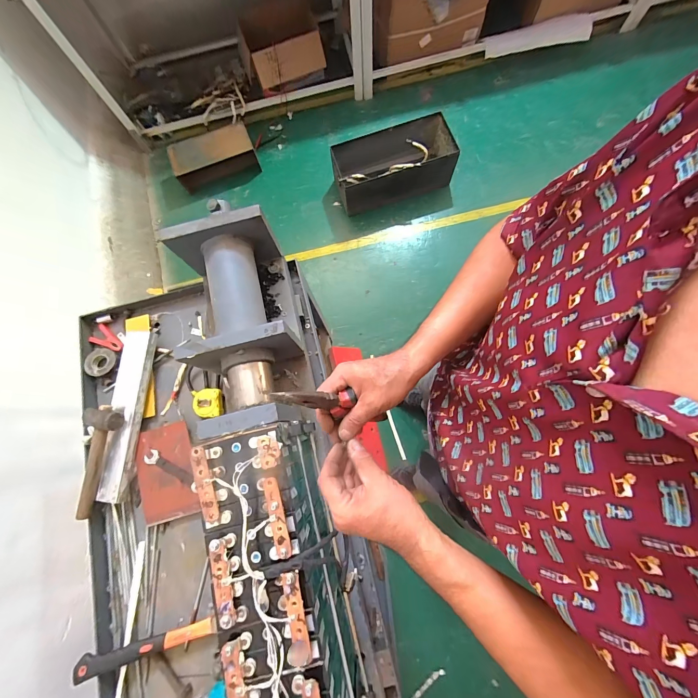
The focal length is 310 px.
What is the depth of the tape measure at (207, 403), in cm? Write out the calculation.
Edge pixels: (192, 403), (223, 403)
Physical size ≈ 7.6 cm
Size in pixels = 223 − 192 = 31 px
Distance = focal length × physical size / size in pixels = 310 × 7.6 / 31 = 76.0 cm
